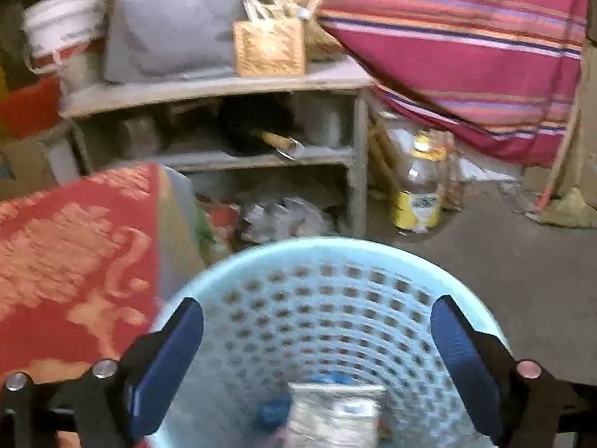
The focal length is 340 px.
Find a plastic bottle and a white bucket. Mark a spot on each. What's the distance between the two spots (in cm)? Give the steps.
Plastic bottle: at (417, 202), depth ≈ 101.6 cm
White bucket: at (64, 28), depth ≈ 71.2 cm
Offset in the image plane ≈ 117.3 cm
Depth offset = 101.6 - 71.2 = 30.4 cm
Total distance = √(offset in the image plane² + depth offset²) = √(117.3² + 30.4²) = 121.2 cm
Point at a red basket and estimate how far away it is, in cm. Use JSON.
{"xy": [30, 109], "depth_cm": 64.0}
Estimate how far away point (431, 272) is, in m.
0.270
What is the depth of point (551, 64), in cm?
99.4
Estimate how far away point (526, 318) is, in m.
0.793
